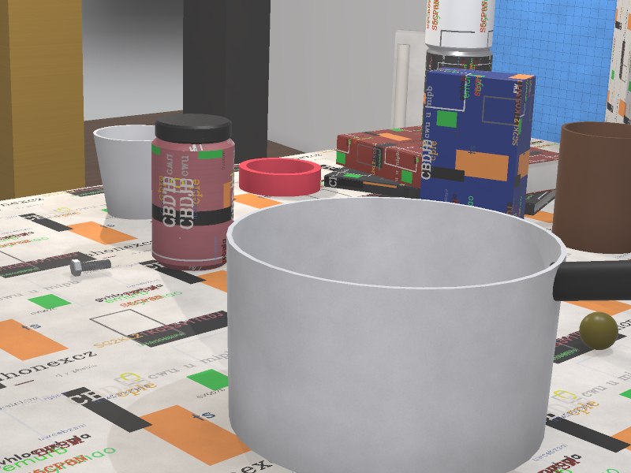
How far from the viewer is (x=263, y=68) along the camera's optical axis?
3636 millimetres

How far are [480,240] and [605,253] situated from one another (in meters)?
0.362

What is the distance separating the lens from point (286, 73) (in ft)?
18.279

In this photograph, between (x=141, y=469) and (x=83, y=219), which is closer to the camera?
(x=141, y=469)

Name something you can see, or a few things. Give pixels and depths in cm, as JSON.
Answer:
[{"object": "box", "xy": [477, 139], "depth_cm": 103.9}]

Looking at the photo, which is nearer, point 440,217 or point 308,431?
point 308,431

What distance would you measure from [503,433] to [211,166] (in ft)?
1.361

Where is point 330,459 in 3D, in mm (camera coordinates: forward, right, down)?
(635, 8, 121)

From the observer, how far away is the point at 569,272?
646mm

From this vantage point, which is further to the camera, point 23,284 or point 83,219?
point 83,219

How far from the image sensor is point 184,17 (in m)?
3.633

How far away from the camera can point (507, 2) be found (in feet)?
5.427

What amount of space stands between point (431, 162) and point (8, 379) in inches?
18.10

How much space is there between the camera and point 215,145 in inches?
38.39

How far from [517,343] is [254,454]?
0.163 meters

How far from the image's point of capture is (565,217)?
110.8 cm

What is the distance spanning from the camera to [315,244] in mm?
783

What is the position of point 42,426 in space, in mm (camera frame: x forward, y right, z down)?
(694, -161, 112)
